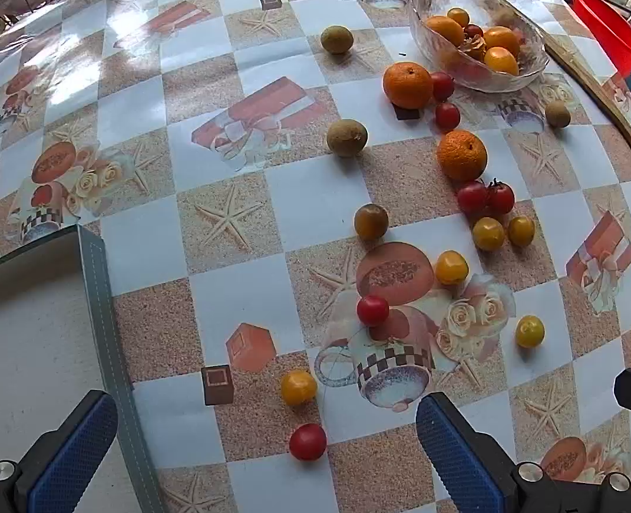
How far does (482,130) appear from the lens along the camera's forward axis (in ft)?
0.862

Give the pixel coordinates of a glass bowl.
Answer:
(477, 34)

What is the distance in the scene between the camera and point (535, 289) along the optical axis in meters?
0.231

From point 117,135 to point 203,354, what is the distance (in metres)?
0.195

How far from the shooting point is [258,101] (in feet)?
0.873

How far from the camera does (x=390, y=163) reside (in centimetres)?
25.3

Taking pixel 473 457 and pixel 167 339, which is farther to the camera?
pixel 167 339

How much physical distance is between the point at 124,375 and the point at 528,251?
0.982 ft

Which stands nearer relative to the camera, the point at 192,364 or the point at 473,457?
the point at 473,457

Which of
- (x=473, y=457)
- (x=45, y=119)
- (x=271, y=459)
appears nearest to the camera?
(x=473, y=457)

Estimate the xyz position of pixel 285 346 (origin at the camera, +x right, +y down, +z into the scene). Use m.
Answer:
(-0.018, 0.056, 0.222)

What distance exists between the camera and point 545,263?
0.236 metres

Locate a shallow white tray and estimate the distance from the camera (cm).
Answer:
(26,358), 21.0 cm

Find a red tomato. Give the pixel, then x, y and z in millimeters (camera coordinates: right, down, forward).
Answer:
(307, 441), at (-2, 107, 192)

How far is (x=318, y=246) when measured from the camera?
23.7 cm

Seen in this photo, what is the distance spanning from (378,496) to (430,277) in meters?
0.148

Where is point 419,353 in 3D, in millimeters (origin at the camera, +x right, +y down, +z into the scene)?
(68, 60, 221)

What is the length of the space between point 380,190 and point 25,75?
0.422m

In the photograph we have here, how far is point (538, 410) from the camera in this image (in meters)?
0.210

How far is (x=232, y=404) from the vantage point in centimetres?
21.2
